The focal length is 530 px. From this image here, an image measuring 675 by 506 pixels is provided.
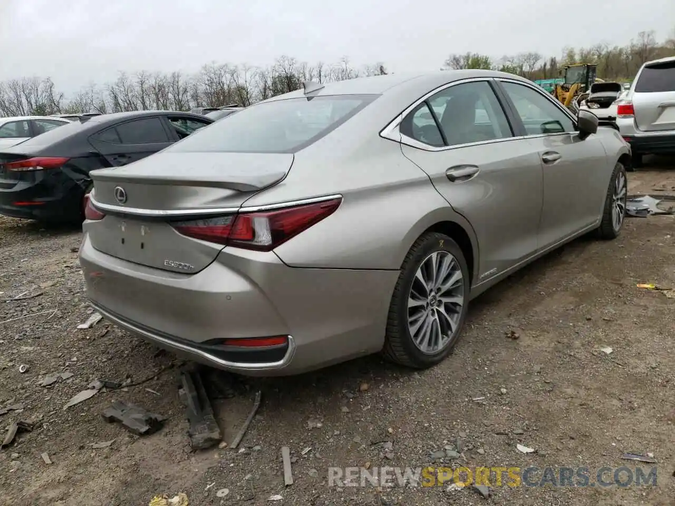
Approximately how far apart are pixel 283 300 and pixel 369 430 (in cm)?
78

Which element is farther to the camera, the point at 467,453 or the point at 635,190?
the point at 635,190

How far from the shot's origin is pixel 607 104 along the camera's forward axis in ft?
46.8

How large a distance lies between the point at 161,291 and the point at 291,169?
761 mm

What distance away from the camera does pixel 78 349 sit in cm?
336

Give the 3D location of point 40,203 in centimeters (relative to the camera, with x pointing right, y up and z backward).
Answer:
(-341, 57, -612)

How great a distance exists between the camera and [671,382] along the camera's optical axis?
265 cm

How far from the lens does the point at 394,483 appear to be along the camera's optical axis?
2.11 metres

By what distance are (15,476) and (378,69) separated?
85.1ft

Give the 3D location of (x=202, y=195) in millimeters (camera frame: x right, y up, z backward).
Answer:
(-545, 232, -2145)

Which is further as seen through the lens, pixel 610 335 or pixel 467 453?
pixel 610 335

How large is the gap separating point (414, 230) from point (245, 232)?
0.87m

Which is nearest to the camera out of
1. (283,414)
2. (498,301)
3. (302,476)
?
(302,476)

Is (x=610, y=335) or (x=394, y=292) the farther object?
(x=610, y=335)

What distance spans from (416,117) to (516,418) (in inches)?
62.9

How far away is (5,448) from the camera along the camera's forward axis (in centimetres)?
247

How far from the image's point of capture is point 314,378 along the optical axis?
285 centimetres

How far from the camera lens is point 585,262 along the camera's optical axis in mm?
4395

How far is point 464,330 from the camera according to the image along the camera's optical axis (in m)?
3.34

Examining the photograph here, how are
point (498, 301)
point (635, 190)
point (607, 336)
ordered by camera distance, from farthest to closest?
1. point (635, 190)
2. point (498, 301)
3. point (607, 336)

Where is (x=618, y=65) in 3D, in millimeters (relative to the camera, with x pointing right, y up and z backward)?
(32019, 21396, -60625)

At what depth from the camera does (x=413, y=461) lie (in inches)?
87.2

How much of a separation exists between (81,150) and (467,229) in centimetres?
515
